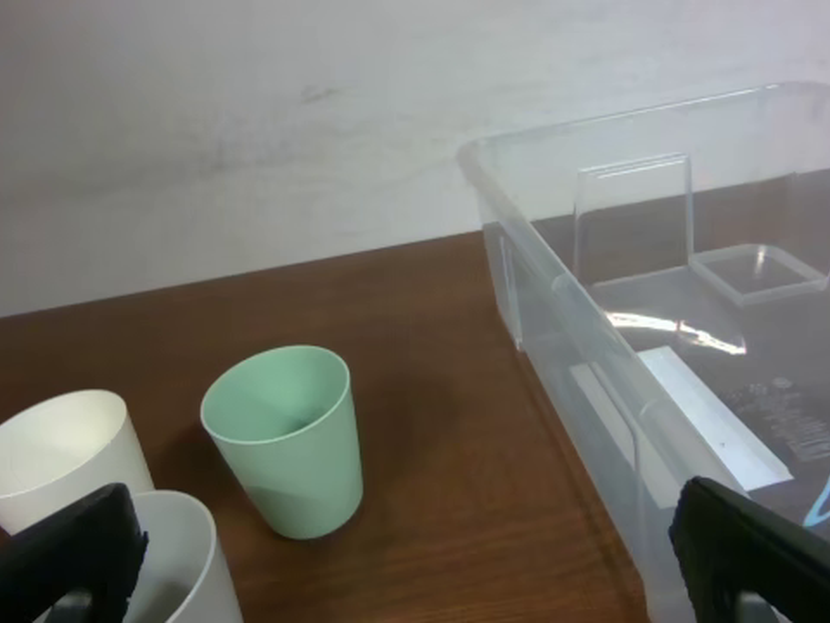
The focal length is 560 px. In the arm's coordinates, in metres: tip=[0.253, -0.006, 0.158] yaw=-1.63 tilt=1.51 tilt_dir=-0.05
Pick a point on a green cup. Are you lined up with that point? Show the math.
Green cup: pixel (279, 404)
Spot straight below the gripper: below the image
Gap right in the image ~ -0.099 m
Gap up in the image ~ 0.195 m
Image right, in the arm's axes = (cos(yaw), sin(yaw)) = (cos(-1.63), sin(-1.63)) = (-0.059, -0.998)
Image up, in the arm's axes = (-sin(yaw), cos(yaw)) = (0.998, -0.059)
Move = gap right * image right + gap up * image up = -0.099 * (-0.059, -0.998) + 0.195 * (0.998, -0.059) = (0.200, 0.087) m
Target = tip + move = (0.253, -0.006) + (0.200, 0.087) = (0.453, 0.081) m
Distance to move = sqrt(0.200**2 + 0.087**2) = 0.218 m
Lined up (within 0.02 m)? 0.218 >= 0.02, so no
